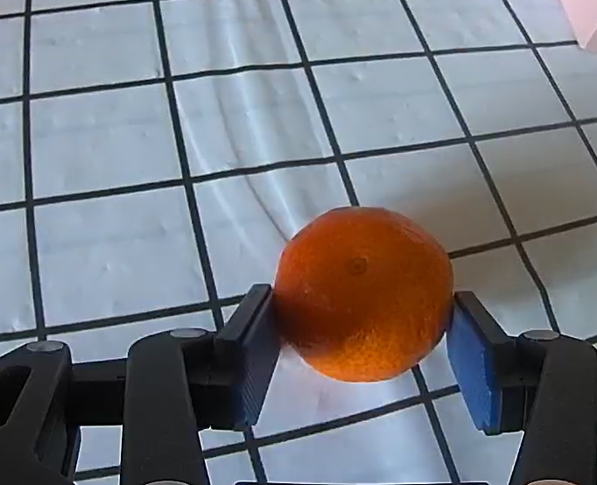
Which of the two, pixel (504, 44) or pixel (383, 419), is further from the camera?
Pixel (504, 44)
What's the range from the camera to pixel (550, 179)?
21.1 cm
How much extra distance from the camera does pixel (206, 21) have compared with pixel (572, 411)?
14.1 cm
